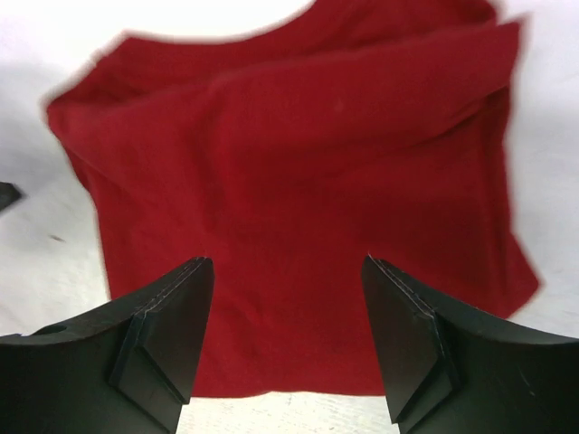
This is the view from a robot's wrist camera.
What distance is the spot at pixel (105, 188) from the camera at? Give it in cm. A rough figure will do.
About 25cm.

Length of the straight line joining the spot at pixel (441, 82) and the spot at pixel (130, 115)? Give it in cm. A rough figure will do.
About 17cm.

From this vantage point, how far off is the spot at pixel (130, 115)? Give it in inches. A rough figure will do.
About 8in.

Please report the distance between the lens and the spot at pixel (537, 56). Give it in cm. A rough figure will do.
About 18cm.

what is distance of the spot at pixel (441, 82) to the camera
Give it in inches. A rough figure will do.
About 7in.

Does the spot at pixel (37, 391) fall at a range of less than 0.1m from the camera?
Yes.

